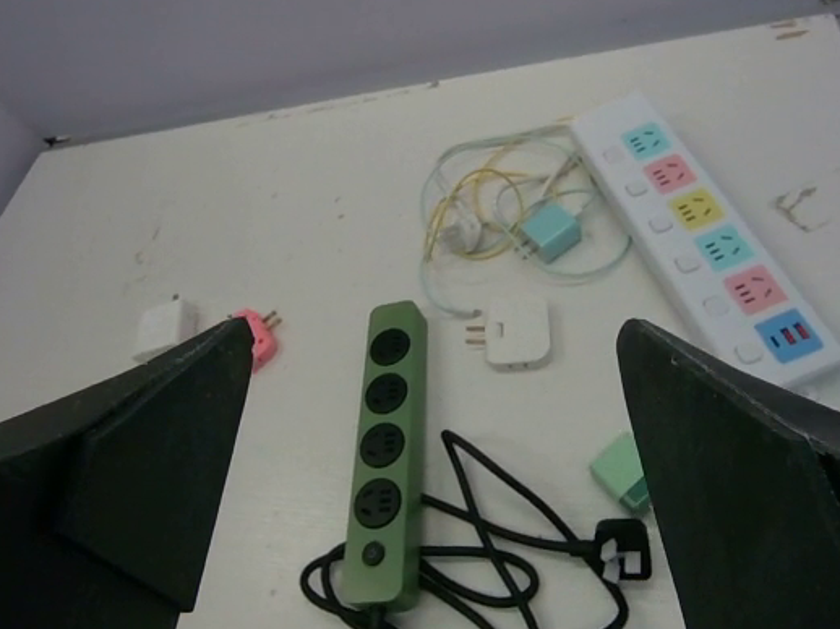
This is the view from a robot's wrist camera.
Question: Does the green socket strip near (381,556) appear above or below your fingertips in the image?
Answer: below

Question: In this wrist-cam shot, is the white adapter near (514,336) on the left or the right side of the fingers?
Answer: right

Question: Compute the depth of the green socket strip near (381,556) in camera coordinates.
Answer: ~43.2 cm

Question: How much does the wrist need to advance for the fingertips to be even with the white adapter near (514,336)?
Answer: ~21.1 cm

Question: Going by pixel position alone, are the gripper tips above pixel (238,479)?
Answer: yes

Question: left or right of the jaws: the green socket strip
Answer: left

